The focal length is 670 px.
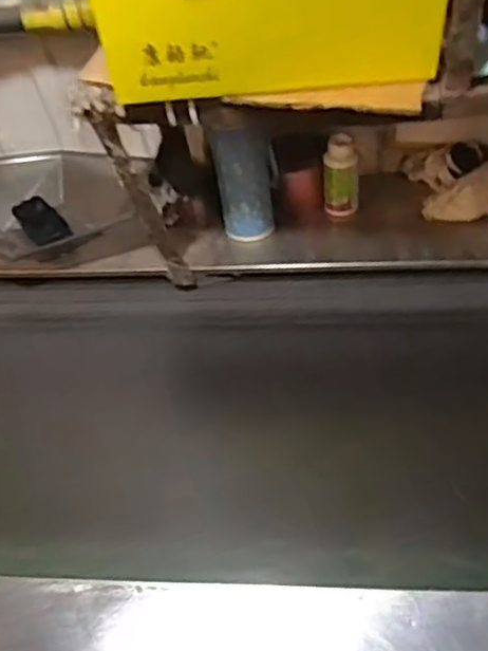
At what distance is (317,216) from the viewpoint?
105.3 cm

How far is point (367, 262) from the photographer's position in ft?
3.136

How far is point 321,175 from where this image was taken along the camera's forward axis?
1021mm

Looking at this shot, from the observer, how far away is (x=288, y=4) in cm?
67.0

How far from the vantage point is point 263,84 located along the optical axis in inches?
28.43

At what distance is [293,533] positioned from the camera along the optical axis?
765 mm

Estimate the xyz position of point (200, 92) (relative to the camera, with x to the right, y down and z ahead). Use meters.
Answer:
(-0.042, -0.228, 0.732)

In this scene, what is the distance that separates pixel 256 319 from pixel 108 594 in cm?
43.3

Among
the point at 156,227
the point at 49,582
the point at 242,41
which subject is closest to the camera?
the point at 49,582

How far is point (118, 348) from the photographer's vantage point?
87.3cm

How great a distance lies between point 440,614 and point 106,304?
621mm

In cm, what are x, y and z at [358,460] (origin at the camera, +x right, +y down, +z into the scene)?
(13.6, 16.2, 76.3)

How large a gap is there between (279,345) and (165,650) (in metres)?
0.435

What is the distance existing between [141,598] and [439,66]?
1.979ft

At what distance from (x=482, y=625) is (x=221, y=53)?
594 millimetres

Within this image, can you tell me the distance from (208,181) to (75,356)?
1.129ft

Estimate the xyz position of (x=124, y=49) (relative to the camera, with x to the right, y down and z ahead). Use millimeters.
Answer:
(-112, -257, 705)

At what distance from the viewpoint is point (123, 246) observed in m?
1.065

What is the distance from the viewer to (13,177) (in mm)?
1113

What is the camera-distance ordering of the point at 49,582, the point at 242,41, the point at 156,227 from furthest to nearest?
the point at 156,227
the point at 242,41
the point at 49,582

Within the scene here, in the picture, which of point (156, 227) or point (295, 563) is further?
point (156, 227)
